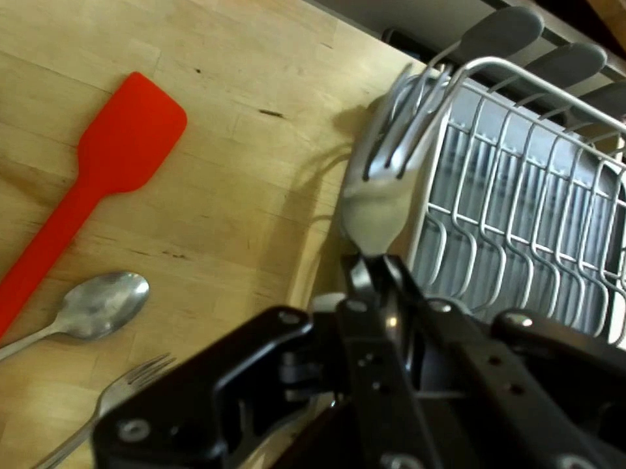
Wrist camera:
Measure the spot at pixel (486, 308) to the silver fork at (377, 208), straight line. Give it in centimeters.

Just about 28.6cm.

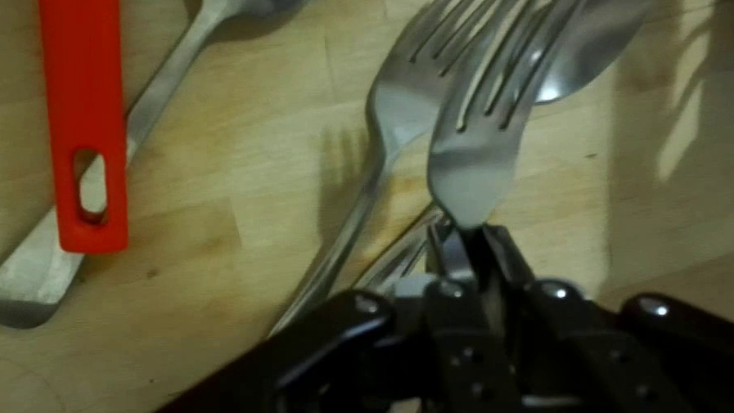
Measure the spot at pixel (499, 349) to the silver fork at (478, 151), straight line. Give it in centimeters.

Just about 7.7cm.

